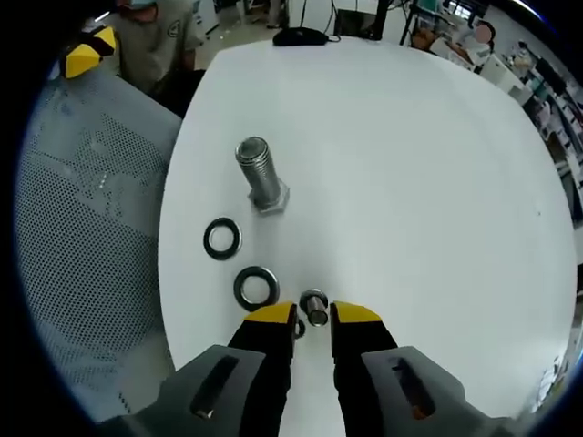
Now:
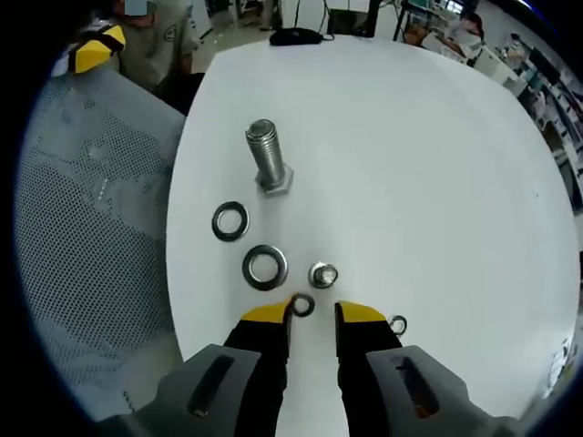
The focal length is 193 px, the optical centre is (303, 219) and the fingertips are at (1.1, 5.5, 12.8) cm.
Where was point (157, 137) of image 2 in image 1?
[152, 140]
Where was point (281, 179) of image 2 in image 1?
[276, 199]
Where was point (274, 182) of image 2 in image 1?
[268, 201]
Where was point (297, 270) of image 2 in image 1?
[290, 291]
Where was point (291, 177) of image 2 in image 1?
[286, 196]
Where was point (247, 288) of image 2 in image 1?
[238, 308]
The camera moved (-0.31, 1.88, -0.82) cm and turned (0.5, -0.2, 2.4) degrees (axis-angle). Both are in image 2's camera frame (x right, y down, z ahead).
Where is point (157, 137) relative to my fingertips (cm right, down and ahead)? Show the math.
Match in image 1: (152, 140)
Lens distortion: too large to triangulate
Depth ≈ 17.9 cm
Right of the camera ≈ -19.0 cm
Down from the camera ≈ -10.7 cm
From the fingertips = (right, down, depth) - fingertips = (-19.0, -10.7, 17.9) - (1.1, 5.5, 12.8) = (-20.1, -16.2, 5.1) cm
Is that point where the fingertips would close? no
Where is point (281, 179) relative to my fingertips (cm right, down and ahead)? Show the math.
Match in image 1: (276, 199)
Lens distortion: small
Without the rotation = (276, 199) rotated by (-0.5, 0.2, -2.4) degrees = (276, 202)
Shift in y = 202 - 179 = 23 px
Pixels from centre = 202 - 219 = -17 px
Depth = (focal length × move down - pixels from centre × move ahead) / shift = (193 × 1.88 - (-17) × (-0.82)) / 23 = (362.84 - 13.94) / 23 = 348.9 / 23 = 15.2 cm
Right of the camera = (x - centre x) × depth / focal length = (281 - 303) × 15.2 / 193 = -1.7 cm
Down from the camera = (y - centre y) × depth / focal length = (179 - 219) × 15.2 / 193 = -3.2 cm
From the fingertips = (right, down, depth) - fingertips = (-1.7, -3.2, 15.2) - (1.1, 5.5, 12.8) = (-2.8, -8.7, 2.4) cm
Is that point where the fingertips would close? no
